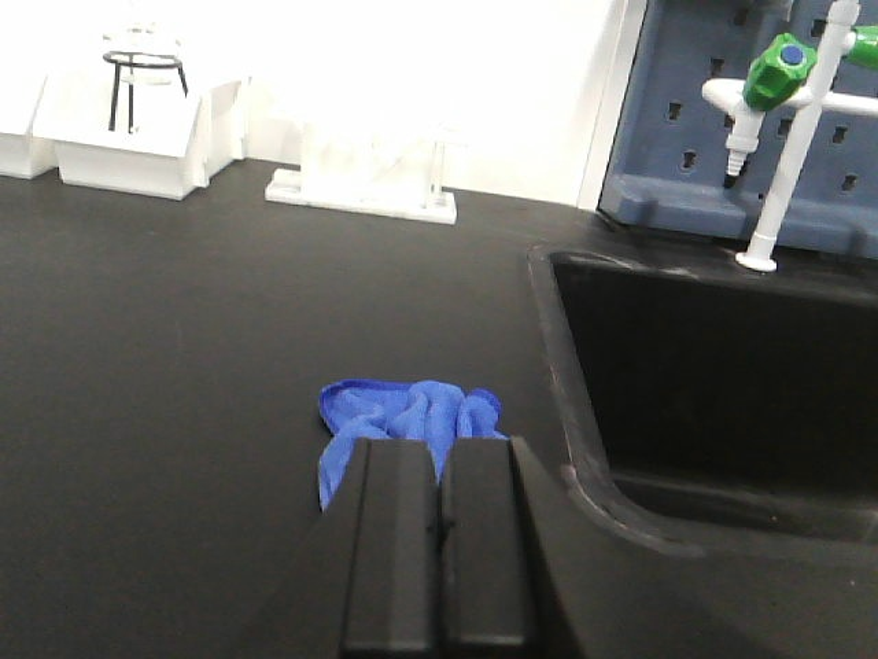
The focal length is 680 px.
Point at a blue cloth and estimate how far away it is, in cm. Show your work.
Position in the image: (434, 412)
Opposite edges: (327, 446), (498, 402)
Apparent span = sqrt((498 - 327)^2 + (446 - 402)^2) = 177 px
Physical span: about 9.8 cm
Depth = focal length * physical span / apparent span = 680 * 9.8 / 177 = 37.6 cm
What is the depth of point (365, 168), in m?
0.797
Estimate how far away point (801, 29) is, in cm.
83.1
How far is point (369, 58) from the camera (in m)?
0.886
